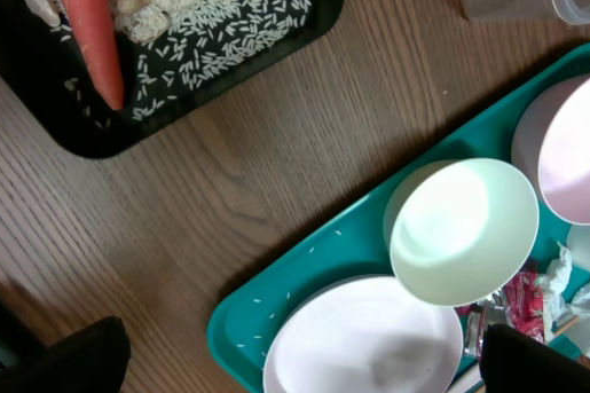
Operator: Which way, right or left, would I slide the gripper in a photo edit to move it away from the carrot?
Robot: right
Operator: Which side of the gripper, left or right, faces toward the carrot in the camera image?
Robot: left
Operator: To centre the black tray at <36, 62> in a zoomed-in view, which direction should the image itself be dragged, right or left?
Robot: right
